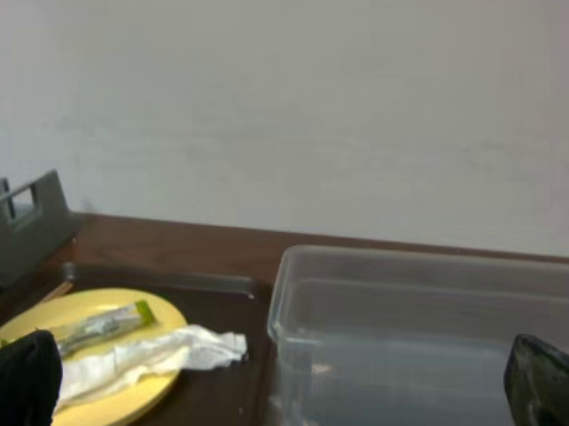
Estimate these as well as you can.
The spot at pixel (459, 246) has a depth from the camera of 64.7cm.
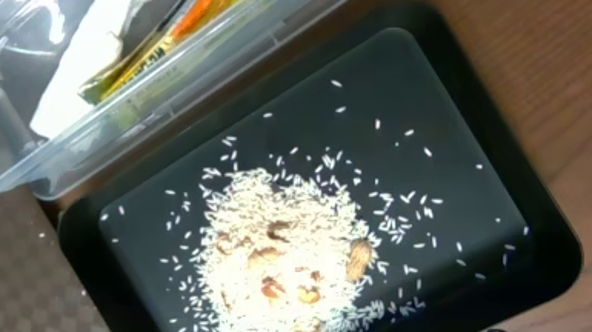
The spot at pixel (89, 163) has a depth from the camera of 34.1cm.
